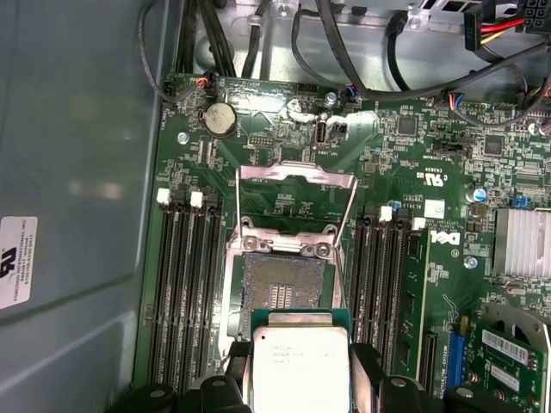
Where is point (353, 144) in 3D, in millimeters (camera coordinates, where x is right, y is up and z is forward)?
(51, 44, 224)

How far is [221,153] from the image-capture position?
224mm

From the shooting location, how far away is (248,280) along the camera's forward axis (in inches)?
8.61

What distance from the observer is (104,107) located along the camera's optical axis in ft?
0.526

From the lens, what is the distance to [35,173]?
118 millimetres

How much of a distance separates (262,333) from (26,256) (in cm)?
9.4

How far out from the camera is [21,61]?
0.106 meters

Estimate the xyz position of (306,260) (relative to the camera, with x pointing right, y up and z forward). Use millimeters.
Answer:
(19, -31, 217)

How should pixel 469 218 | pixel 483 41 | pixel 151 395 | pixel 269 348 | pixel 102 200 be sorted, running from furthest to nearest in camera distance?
pixel 469 218
pixel 483 41
pixel 102 200
pixel 269 348
pixel 151 395

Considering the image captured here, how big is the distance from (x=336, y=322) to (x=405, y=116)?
5.76 inches

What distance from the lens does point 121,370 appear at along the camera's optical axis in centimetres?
21.4

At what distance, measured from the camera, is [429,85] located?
239 mm

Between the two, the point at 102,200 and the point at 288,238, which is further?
the point at 288,238

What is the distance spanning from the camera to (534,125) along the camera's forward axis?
22.4 cm

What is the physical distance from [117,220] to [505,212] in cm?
23.4

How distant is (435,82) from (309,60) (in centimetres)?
9.0

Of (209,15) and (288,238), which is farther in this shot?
(209,15)

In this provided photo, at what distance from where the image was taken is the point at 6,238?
10.8 cm

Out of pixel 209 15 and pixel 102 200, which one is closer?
pixel 102 200

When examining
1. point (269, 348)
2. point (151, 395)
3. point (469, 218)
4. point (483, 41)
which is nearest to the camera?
point (151, 395)

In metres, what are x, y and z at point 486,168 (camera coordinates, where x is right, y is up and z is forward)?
(0.140, 0.028, 0.223)

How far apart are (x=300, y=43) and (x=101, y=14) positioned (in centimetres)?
13.7

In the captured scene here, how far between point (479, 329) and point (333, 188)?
119 millimetres
